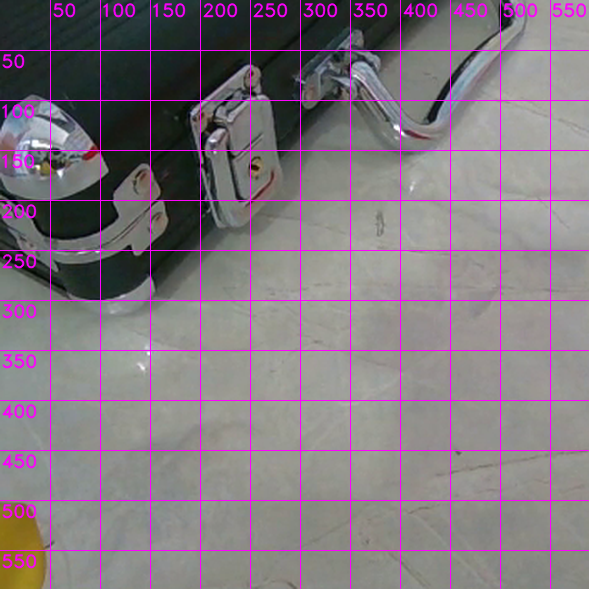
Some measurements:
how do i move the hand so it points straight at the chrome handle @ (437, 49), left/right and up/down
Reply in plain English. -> Adjust 0.03 metres right and 0.05 metres up.
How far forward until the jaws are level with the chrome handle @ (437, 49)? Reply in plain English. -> Roughly 0.21 metres.
